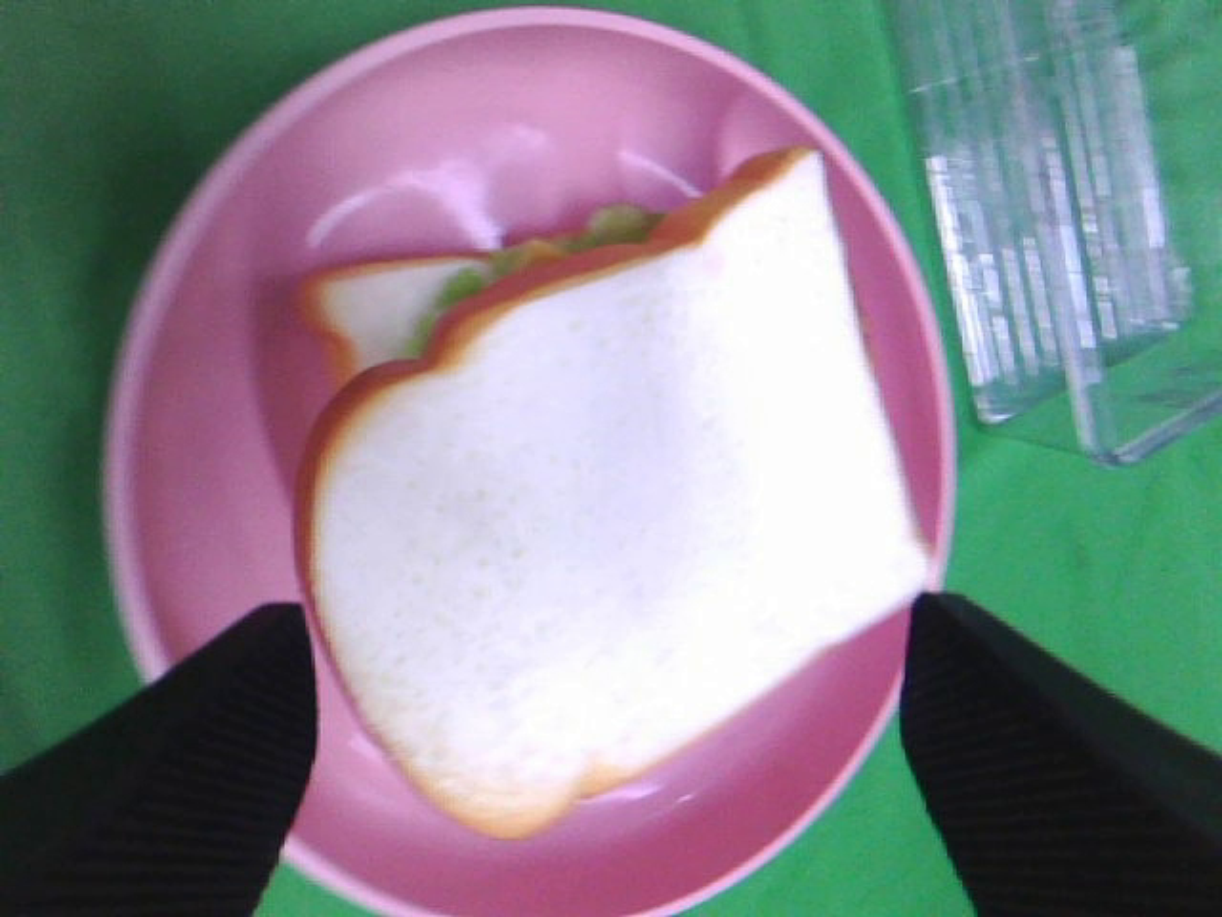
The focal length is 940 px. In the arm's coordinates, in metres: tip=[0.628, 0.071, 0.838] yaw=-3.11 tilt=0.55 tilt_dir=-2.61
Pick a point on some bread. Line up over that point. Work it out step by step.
Bread: at (592, 520)
Going straight down, the gripper lands at: (458, 564)
Offset right in the picture ~ 0.027 m
Offset up in the picture ~ 0.006 m
Picture right, in the arm's axes = (cos(yaw), sin(yaw)) = (cos(-3.11), sin(-3.11)) = (-1.000, -0.032)
Picture up, in the arm's axes = (-sin(yaw), cos(yaw)) = (0.032, -1.000)
Move = offset right * picture right + offset up * picture up = 0.027 * (-1.000, -0.032) + 0.006 * (0.032, -1.000) = (-0.027, -0.007) m
Target = tip + move = (0.628, 0.071) + (-0.027, -0.007) = (0.601, 0.064) m
Length of the move = sqrt((-0.027)**2 + (-0.007)**2) = 0.028 m
Lined up already (within 0.02 m)? 0.028 >= 0.02, so no
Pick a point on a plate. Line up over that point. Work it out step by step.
Plate: at (478, 128)
Going straight down, the gripper lands at: (458, 564)
Offset right in the picture ~ 0.023 m
Offset up in the picture ~ 0.085 m
Picture right, in the arm's axes = (cos(yaw), sin(yaw)) = (cos(-3.11), sin(-3.11)) = (-1.000, -0.032)
Picture up, in the arm's axes = (-sin(yaw), cos(yaw)) = (0.032, -1.000)
Move = offset right * picture right + offset up * picture up = 0.023 * (-1.000, -0.032) + 0.085 * (0.032, -1.000) = (-0.020, -0.086) m
Target = tip + move = (0.628, 0.071) + (-0.020, -0.086) = (0.608, -0.015) m
Length of the move = sqrt((-0.020)**2 + (-0.086)**2) = 0.088 m
Lined up already (within 0.02 m)? 0.088 >= 0.02, so no
